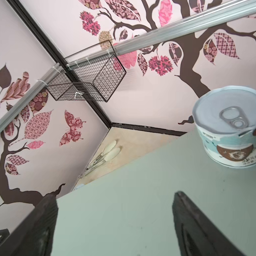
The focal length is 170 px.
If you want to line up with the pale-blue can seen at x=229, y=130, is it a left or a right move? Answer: Right.
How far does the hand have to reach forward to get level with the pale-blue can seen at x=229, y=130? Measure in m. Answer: Approx. 0.087 m.
